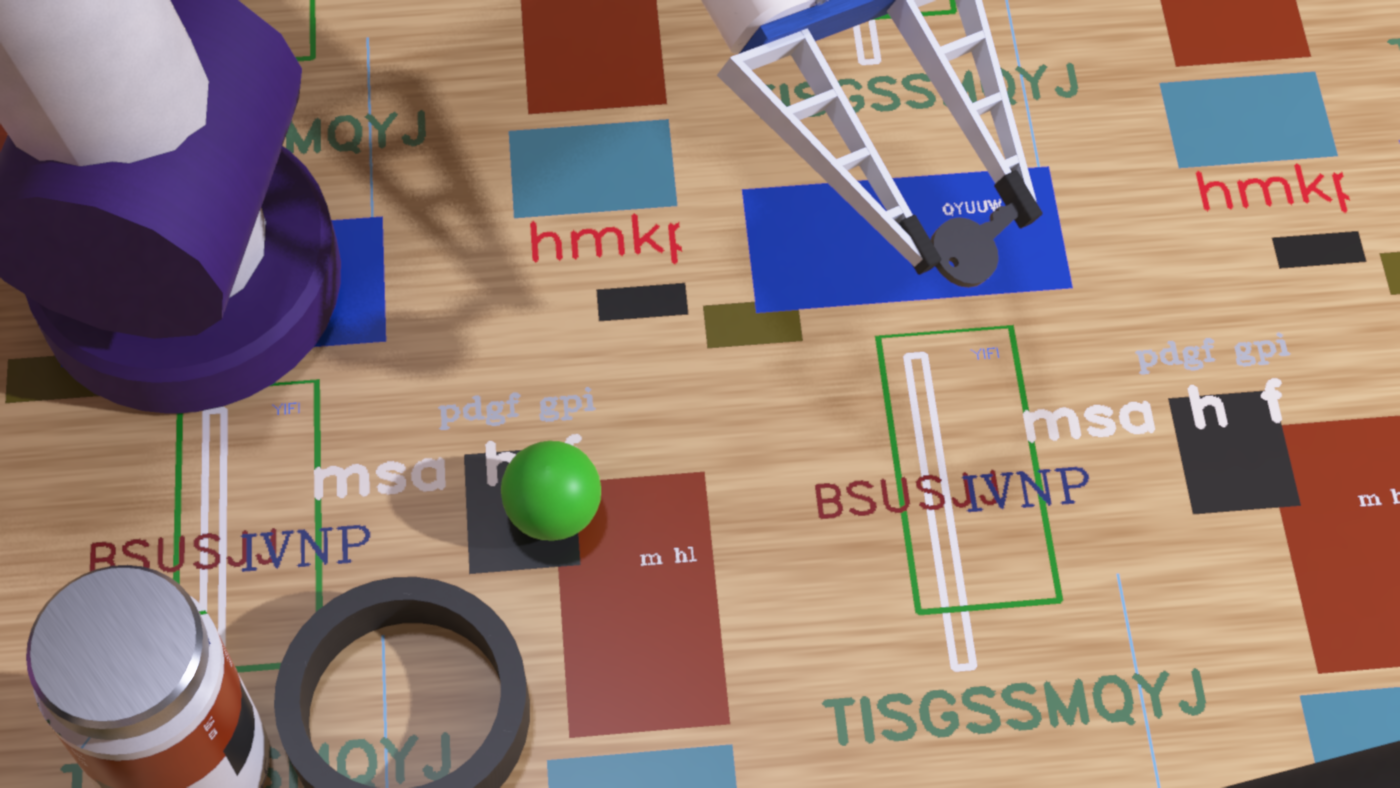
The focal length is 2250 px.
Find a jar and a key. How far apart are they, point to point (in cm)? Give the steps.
Jar: at (143, 685), depth ≈ 74.3 cm
Key: at (970, 247), depth ≈ 80.7 cm
Gap across the image ≈ 31.8 cm
Depth gap = 80.7 − 74.3 = 6.4 cm
Distance = √(gap across the image² + depth gap²) = √(31.8² + 6.4²) = 32.4 cm
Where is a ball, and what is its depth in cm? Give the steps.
Location: (551, 490)
Opposite edges: (501, 491), (600, 491)
Size in pixels = 600 − 501 = 99 px
Actual size ≈ 3.9 cm
Depth = focal length × actual size ÷ size in pixels = 2250 × 3.9 ÷ 99 = 88.6 cm
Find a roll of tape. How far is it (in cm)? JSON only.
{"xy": [391, 610], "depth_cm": 87.6}
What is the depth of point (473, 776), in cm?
83.5
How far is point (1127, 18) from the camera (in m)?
1.031
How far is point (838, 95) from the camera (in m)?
0.805
